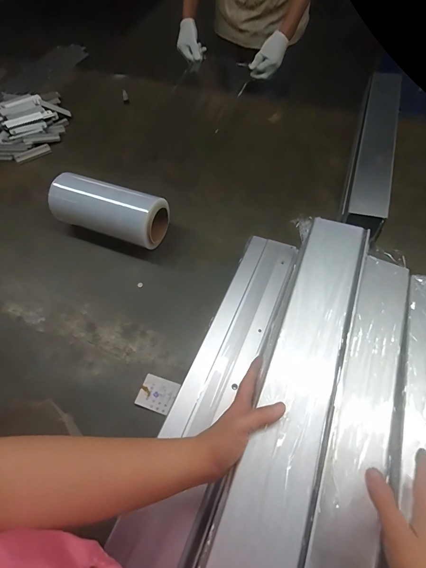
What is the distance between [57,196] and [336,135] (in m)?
0.768

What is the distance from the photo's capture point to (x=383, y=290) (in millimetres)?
516

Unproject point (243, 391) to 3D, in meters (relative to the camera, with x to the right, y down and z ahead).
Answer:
(0.037, 0.130, 0.375)

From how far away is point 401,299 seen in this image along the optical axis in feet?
1.666

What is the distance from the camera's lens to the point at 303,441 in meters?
0.320

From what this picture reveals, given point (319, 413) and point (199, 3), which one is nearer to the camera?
point (319, 413)

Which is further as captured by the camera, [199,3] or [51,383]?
[199,3]

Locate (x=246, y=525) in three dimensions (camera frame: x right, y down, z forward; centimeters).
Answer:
(3.1, 22.3, 28.7)

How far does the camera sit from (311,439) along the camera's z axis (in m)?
0.320

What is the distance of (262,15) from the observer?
3.347ft

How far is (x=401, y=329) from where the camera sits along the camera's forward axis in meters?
0.483

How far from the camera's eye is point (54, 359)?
0.579 meters

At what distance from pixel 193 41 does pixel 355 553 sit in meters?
1.290

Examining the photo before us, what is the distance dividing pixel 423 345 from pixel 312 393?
0.790 ft

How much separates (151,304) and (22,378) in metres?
0.261

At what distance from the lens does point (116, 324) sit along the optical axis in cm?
62.3

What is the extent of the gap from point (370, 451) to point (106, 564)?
315mm

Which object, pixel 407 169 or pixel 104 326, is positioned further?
pixel 407 169

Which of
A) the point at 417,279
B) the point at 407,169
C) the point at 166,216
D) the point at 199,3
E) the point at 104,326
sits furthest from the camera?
the point at 199,3

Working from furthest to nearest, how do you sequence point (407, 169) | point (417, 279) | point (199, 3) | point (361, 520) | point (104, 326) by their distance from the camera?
1. point (199, 3)
2. point (407, 169)
3. point (104, 326)
4. point (417, 279)
5. point (361, 520)

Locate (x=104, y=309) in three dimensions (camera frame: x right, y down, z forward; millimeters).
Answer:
(-223, 53, 641)

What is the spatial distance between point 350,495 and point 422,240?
56.7 centimetres

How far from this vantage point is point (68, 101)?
1112 millimetres
